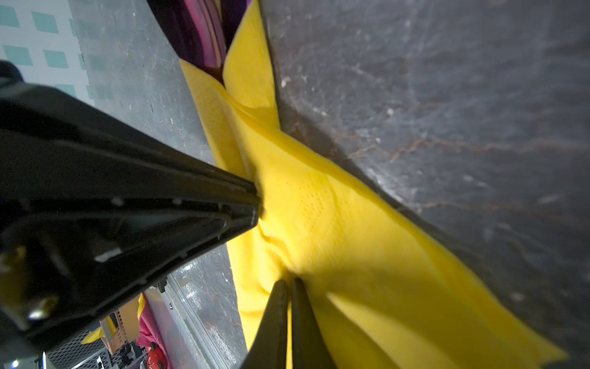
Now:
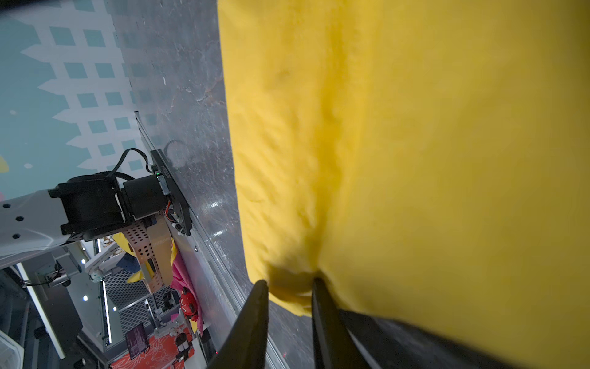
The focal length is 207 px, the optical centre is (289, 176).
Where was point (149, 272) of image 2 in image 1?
[110, 329]
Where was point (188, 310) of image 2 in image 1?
[156, 368]
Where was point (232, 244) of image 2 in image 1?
[212, 310]
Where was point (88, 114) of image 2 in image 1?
hidden
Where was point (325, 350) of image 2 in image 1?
on the gripper
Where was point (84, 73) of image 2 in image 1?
hidden
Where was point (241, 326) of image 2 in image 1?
on the gripper
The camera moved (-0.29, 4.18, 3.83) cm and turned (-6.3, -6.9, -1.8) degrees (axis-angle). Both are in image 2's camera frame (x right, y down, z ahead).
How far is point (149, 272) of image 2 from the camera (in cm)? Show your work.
Match in image 1: (110, 329)
Lens distortion: small, but non-square pixels can throw off triangulation
Depth by eye ≈ 65.9 cm
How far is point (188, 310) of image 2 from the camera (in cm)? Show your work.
Match in image 1: (156, 368)
Lens distortion: small, but non-square pixels can throw off triangulation
Depth by eye ≈ 56.9 cm
